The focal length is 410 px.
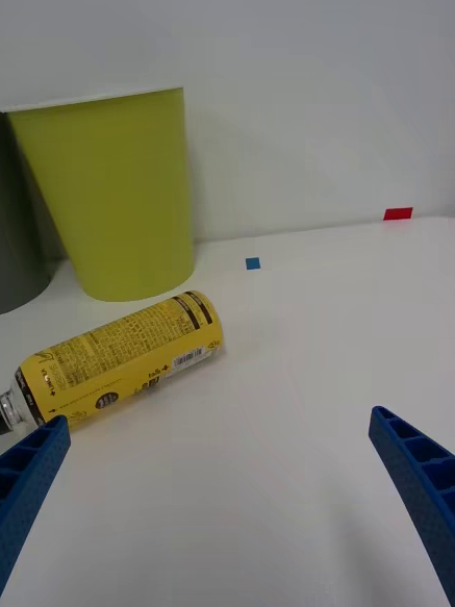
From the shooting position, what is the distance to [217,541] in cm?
23.3

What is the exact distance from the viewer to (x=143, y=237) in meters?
0.469

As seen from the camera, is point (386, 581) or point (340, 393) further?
point (340, 393)

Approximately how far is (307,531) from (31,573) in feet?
0.523

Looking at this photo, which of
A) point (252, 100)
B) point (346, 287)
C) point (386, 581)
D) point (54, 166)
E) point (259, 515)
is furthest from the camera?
point (252, 100)

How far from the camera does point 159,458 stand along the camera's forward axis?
0.290 meters

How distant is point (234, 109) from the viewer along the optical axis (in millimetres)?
568

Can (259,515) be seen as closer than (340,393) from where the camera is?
Yes

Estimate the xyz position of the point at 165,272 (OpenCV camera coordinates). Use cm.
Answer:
(-7.7, -3.9, 50.5)

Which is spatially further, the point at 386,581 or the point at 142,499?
the point at 142,499

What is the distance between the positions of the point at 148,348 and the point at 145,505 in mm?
117

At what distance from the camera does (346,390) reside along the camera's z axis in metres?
0.332

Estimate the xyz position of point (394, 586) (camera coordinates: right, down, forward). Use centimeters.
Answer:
(8.4, 14.3, 20.5)

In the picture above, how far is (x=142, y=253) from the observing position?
477mm

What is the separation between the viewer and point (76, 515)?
255 millimetres

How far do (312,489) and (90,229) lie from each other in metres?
0.349

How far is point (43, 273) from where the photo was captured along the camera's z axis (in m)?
0.563

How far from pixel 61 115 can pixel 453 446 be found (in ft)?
1.387

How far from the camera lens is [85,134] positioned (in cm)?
39.0

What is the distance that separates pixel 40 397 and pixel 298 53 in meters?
0.521

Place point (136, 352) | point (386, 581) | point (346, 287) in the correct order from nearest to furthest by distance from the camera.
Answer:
point (386, 581), point (136, 352), point (346, 287)

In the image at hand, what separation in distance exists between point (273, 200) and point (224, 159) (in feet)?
0.320

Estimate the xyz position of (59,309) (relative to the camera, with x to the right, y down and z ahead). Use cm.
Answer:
(-20.9, 0.8, 50.5)
